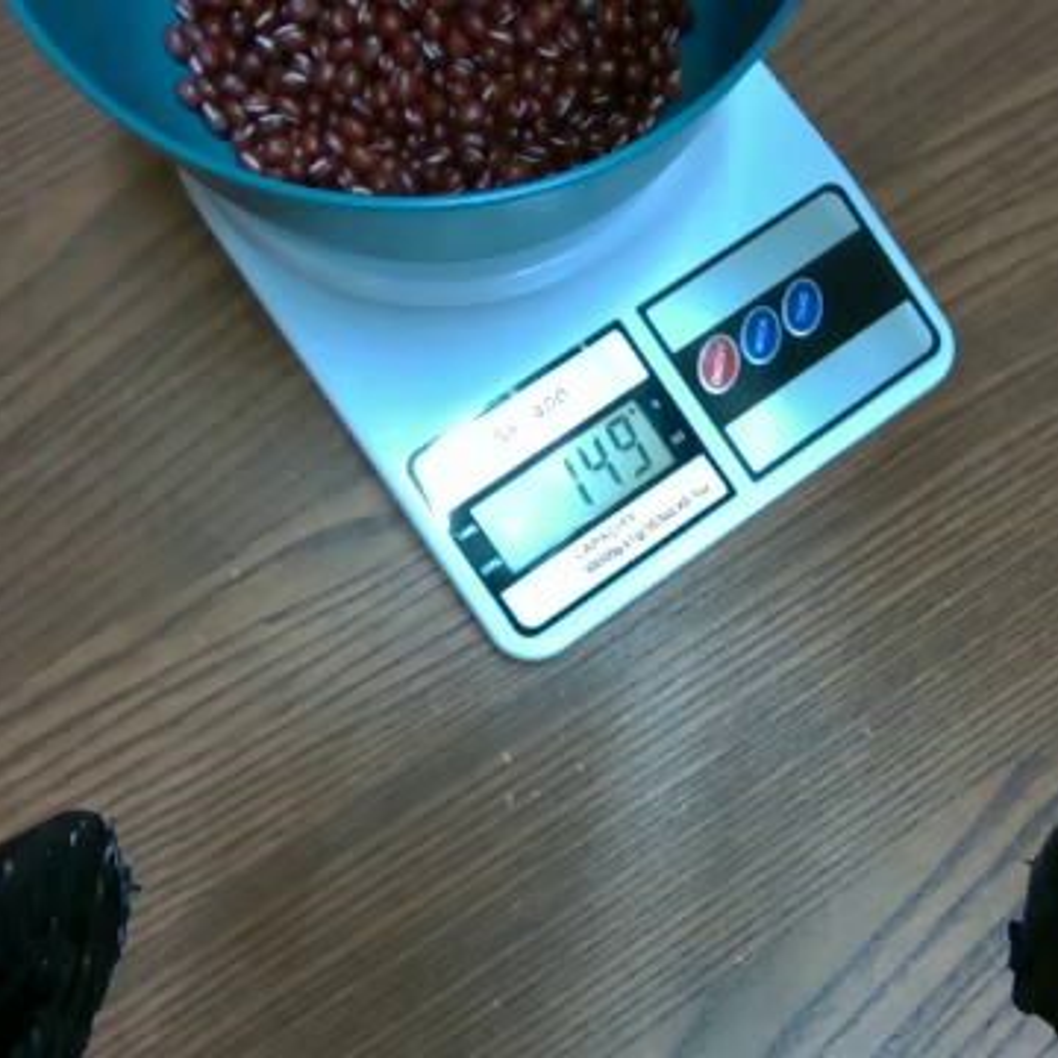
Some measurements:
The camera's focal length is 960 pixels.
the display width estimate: 2 centimetres
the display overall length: 5 centimetres
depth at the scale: 25 centimetres
